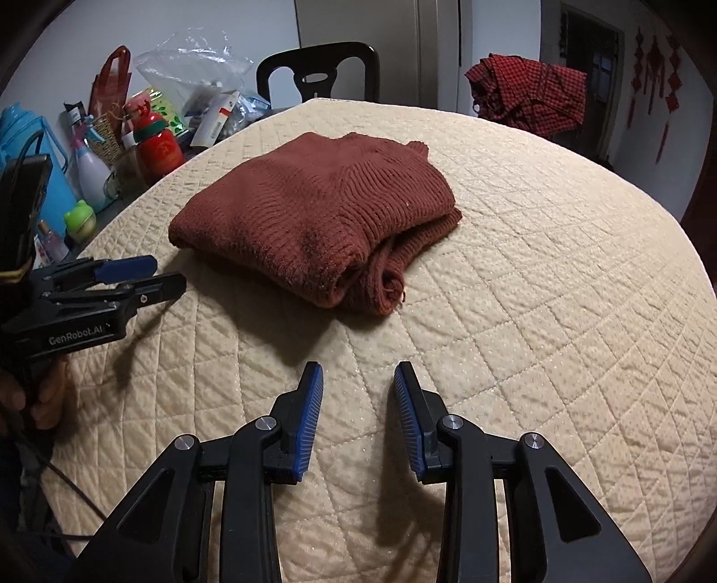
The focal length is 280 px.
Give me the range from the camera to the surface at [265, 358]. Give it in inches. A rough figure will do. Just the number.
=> 5
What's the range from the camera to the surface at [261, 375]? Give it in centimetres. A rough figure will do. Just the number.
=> 13
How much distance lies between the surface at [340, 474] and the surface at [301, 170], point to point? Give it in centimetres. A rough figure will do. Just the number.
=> 19
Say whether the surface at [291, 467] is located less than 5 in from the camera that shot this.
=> yes
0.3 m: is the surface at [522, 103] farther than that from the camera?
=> yes
